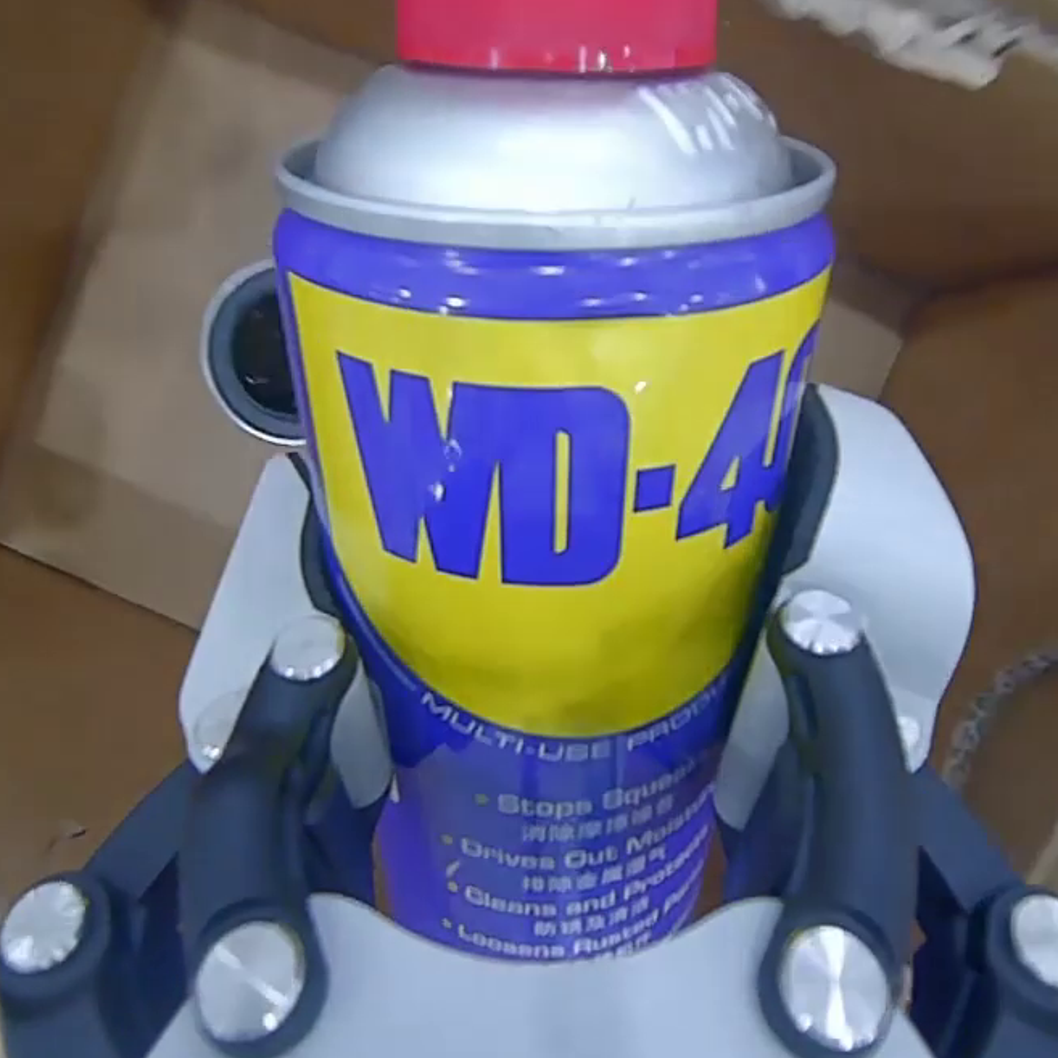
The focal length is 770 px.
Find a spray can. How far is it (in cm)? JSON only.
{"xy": [554, 252], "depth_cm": 6.3}
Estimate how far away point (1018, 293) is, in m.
0.201
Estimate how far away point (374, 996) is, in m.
0.057
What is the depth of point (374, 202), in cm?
6.6
